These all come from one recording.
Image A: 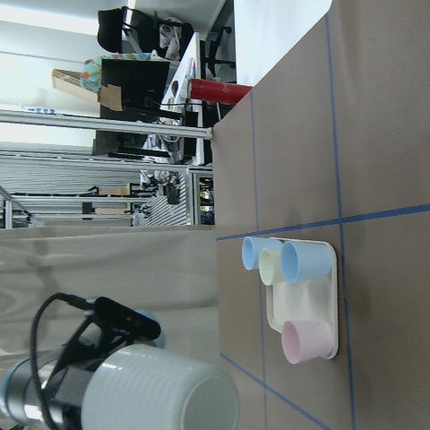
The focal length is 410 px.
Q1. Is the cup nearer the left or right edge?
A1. Right.

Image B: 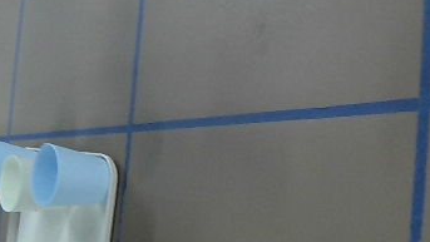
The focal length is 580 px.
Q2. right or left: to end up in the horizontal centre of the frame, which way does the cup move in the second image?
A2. Right.

